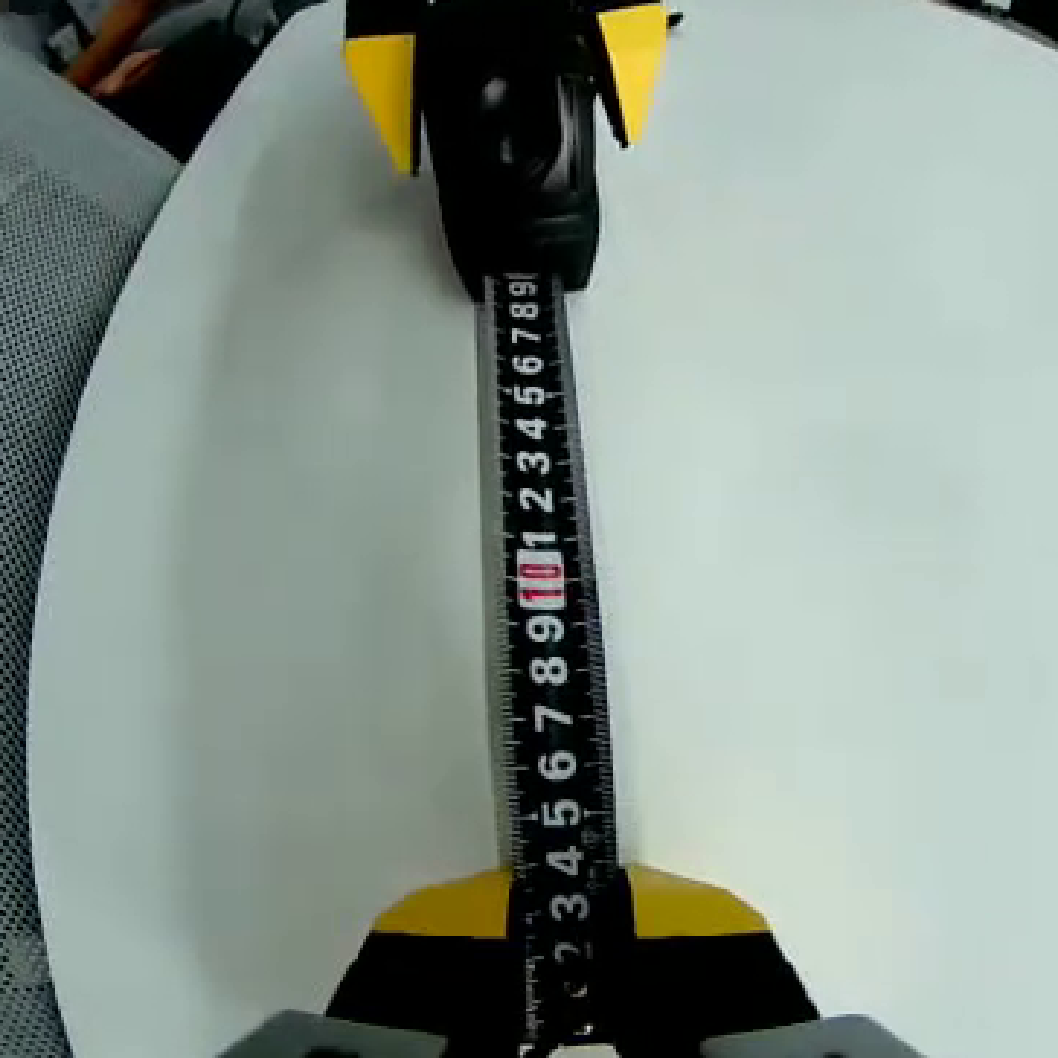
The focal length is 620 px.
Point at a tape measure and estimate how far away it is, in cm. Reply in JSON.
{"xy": [550, 710], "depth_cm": 12.6}
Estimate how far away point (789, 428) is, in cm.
15.8
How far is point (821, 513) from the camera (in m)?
0.150
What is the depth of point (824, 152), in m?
0.199
